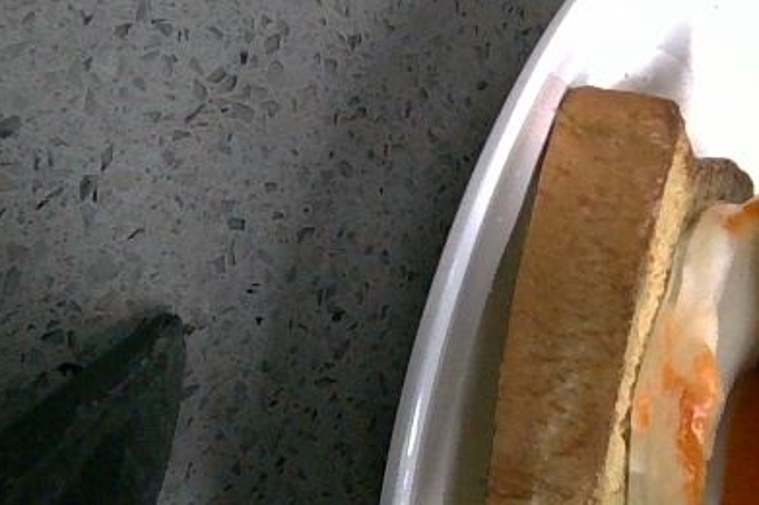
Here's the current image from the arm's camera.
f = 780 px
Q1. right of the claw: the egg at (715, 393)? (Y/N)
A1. Y

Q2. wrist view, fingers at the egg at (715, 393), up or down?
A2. down

